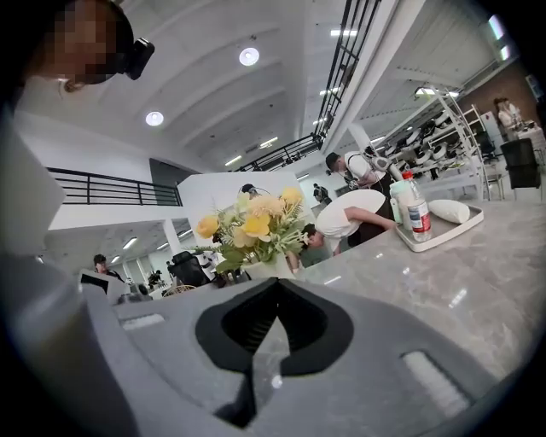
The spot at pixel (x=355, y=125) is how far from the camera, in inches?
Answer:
99.5 inches from the camera.
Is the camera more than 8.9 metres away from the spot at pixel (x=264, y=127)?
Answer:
no
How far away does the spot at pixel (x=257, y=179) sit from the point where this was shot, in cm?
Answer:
It's roughly 376.6 centimetres from the lens.
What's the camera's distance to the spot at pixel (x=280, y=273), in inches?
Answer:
About 7.8 inches from the camera.
